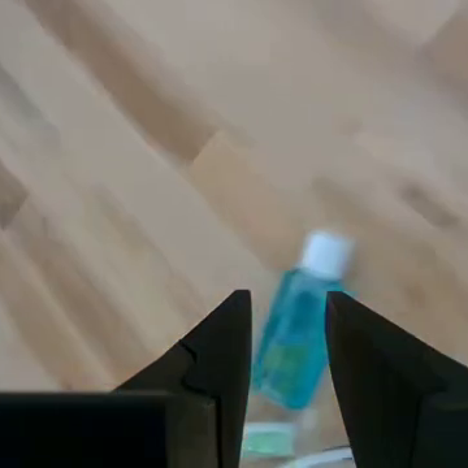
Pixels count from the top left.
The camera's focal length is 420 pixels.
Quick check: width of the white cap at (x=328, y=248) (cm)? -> 2.2 centimetres
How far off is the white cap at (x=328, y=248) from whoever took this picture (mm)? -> 202 millimetres
